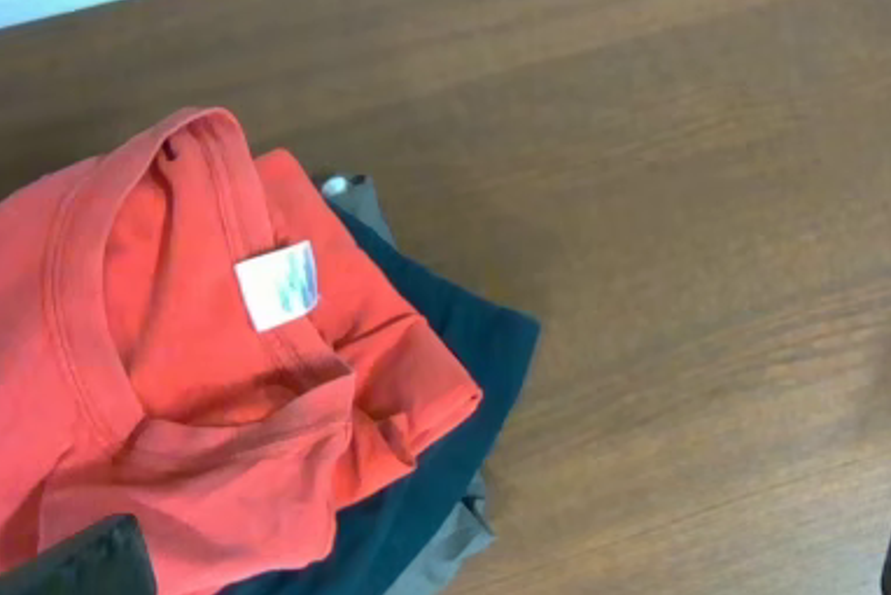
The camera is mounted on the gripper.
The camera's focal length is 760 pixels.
Camera view: the orange-red T-shirt at x=103, y=400 left or right of the gripper?
[A] left
[B] right

[A] left

Does the TCP fall short of the white neck tag at x=281, y=288 after 500 mm along its heading?
[A] Yes
[B] No

[B] No

find the forward offset of the orange-red T-shirt at x=103, y=400 from the fingertips along the gripper's pointing direction
[A] 345 mm
[B] 198 mm
[C] 1049 mm
[D] 602 mm

[B] 198 mm

Along the gripper's forward direction, how far do the fingertips have left to the grey garment at x=453, y=547?
[A] 249 mm
[B] 119 mm

[A] 249 mm

